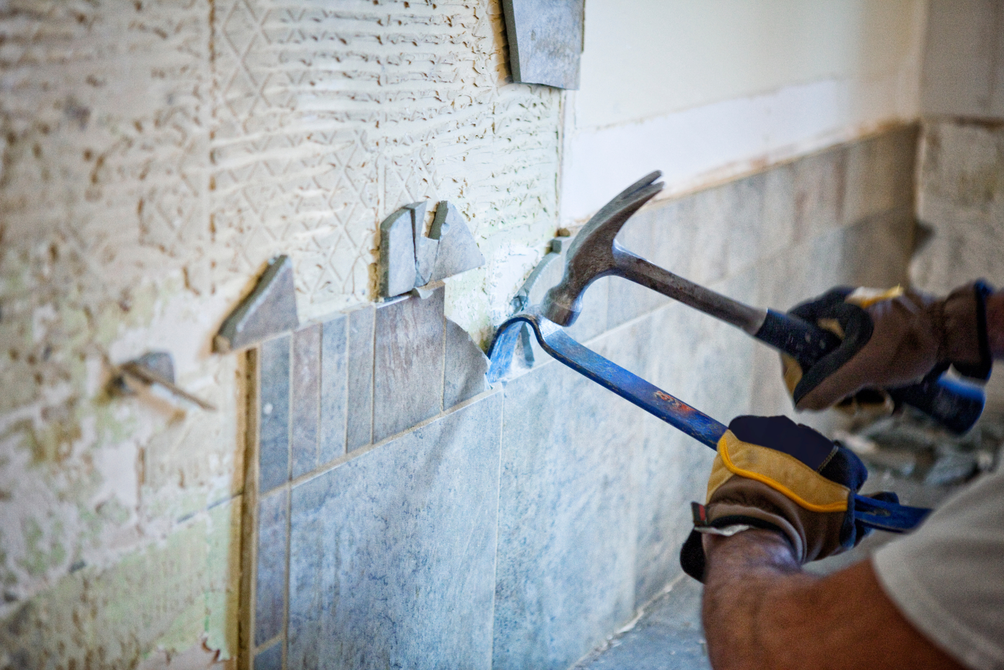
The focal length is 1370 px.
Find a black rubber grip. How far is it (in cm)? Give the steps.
Location: (919, 396)
Opposite edges: (762, 325), (979, 416)
Size in pixels = sqrt((979 - 762)**2 + (416 - 325)**2) = 235 px
Physical size ~ 18.2 cm
Depth = focal length * physical size / size in pixels = 1370 * 18.2 / 235 = 106.1 cm
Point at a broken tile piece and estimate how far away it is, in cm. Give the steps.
Location: (408, 363)
Opposite edges: (394, 433), (418, 298)
Size in pixels = sqrt((418 - 394)**2 + (433 - 298)**2) = 137 px
Physical size ~ 9.8 cm
Depth = focal length * physical size / size in pixels = 1370 * 9.8 / 137 = 98.0 cm
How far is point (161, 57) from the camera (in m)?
0.798
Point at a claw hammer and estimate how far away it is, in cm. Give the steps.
Location: (748, 319)
Opposite edges: (573, 243), (980, 412)
Size in pixels = sqrt((980 - 573)**2 + (412 - 243)**2) = 441 px
Physical size ~ 33.6 cm
Depth = focal length * physical size / size in pixels = 1370 * 33.6 / 441 = 104.4 cm
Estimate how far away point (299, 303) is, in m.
0.902
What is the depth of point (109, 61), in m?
0.776
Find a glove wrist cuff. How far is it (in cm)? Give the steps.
Location: (966, 331)
Opposite edges: (965, 285), (967, 376)
Size in pixels = sqrt((967 - 965)**2 + (376 - 285)**2) = 91 px
Physical size ~ 6.9 cm
Depth = focal length * physical size / size in pixels = 1370 * 6.9 / 91 = 103.9 cm
